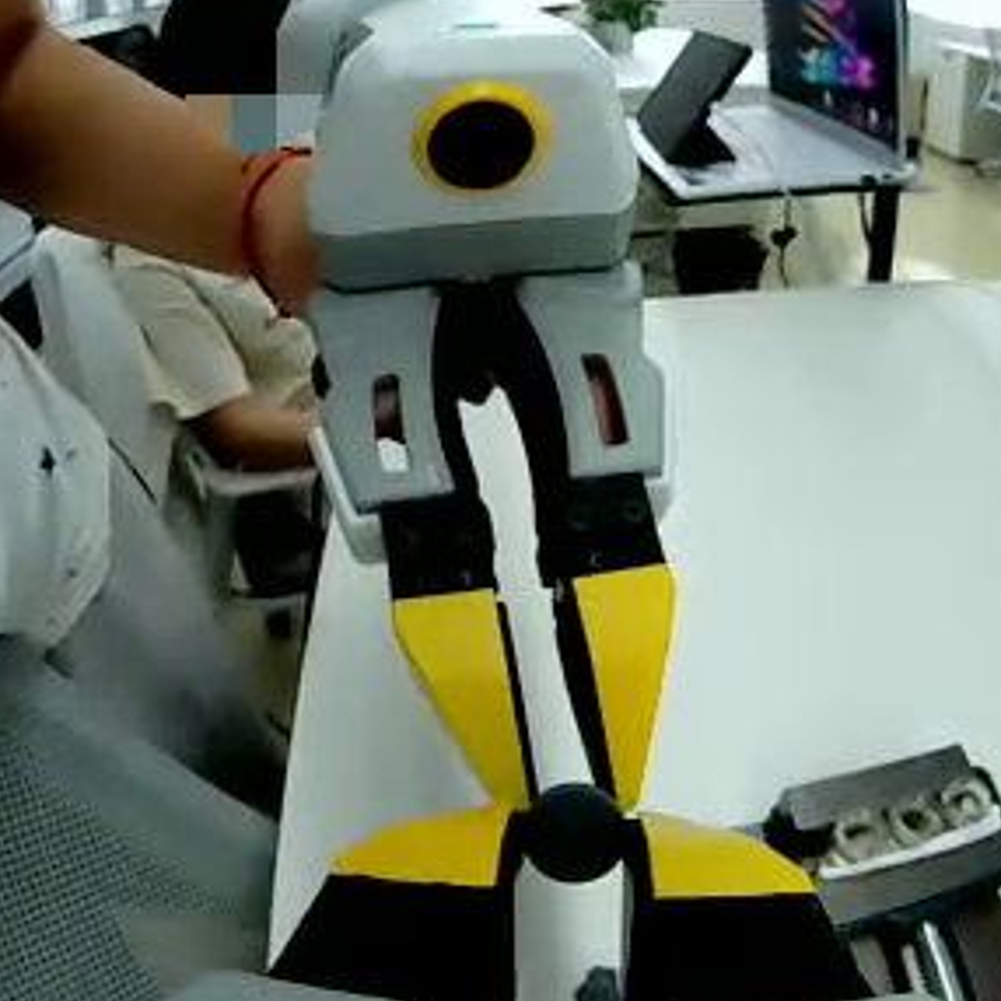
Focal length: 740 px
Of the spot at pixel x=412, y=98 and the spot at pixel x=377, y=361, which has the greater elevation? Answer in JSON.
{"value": "spot at pixel x=412, y=98"}
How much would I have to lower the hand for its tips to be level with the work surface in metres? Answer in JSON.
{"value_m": 0.174}
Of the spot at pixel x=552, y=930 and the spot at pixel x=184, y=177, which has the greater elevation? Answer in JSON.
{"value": "spot at pixel x=184, y=177"}
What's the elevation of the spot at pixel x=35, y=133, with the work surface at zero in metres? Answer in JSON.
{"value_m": 0.280}
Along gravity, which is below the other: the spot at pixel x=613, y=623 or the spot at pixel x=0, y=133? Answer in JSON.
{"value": "spot at pixel x=613, y=623"}
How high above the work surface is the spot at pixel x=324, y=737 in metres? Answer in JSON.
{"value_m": 0.000}
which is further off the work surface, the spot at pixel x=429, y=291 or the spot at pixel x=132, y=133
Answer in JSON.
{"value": "spot at pixel x=132, y=133"}
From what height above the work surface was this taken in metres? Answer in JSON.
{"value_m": 0.299}
